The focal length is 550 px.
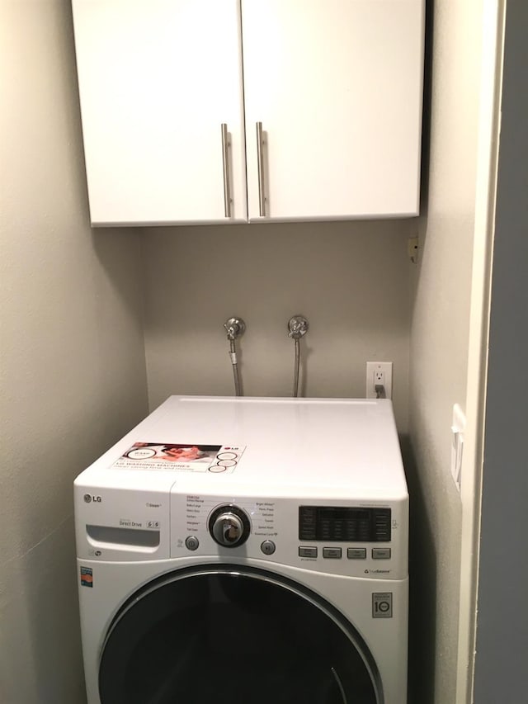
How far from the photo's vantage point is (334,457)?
1.09 meters

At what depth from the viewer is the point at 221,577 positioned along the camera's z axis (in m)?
0.97

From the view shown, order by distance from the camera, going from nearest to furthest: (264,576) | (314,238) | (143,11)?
(264,576), (143,11), (314,238)

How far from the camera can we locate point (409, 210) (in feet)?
3.90

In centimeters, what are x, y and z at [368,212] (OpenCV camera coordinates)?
(23, -31, 121)

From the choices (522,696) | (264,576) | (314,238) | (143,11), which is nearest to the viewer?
(522,696)

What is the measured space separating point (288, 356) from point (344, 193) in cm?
57

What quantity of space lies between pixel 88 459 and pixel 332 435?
0.61 metres

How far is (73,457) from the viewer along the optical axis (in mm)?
1297

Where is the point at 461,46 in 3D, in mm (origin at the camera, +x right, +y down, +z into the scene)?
(284, -439, 786)

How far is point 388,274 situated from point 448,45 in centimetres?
69

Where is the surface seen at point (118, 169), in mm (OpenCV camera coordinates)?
(-339, -424, 1271)

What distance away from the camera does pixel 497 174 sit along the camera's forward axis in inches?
22.0

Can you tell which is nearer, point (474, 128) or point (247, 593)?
point (474, 128)

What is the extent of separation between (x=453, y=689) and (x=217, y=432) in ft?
2.17

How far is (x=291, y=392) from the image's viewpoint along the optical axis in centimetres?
165

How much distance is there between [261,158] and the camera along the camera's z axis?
1210 mm

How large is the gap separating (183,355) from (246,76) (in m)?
0.82

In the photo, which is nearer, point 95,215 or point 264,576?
point 264,576

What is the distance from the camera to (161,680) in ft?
3.38

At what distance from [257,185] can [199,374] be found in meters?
0.67

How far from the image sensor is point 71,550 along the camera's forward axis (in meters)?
1.30

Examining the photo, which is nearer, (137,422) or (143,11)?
(143,11)
